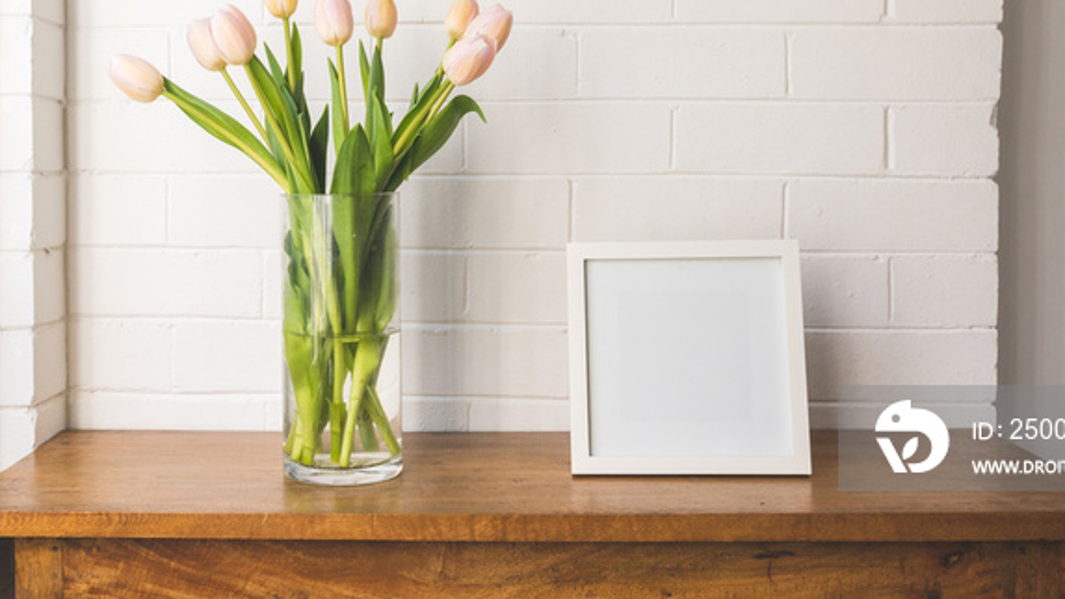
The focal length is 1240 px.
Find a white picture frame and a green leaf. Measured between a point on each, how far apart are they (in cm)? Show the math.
White picture frame: pixel (686, 358), depth ≈ 137.0 cm
Green leaf: pixel (283, 121), depth ≈ 133.1 cm
Gap across the image ≈ 50.7 cm
Depth gap = 137.0 - 133.1 = 3.9 cm
Straight-line distance = sqrt(gap across the image^2 + depth gap^2) = sqrt(50.7^2 + 3.9^2) = 50.8 cm
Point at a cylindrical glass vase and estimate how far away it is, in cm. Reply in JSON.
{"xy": [339, 339], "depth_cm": 129.4}
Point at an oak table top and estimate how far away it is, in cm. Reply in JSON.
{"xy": [476, 497], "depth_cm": 125.0}
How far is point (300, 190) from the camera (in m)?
1.337
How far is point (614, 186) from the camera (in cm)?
149.1
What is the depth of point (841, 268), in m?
1.488
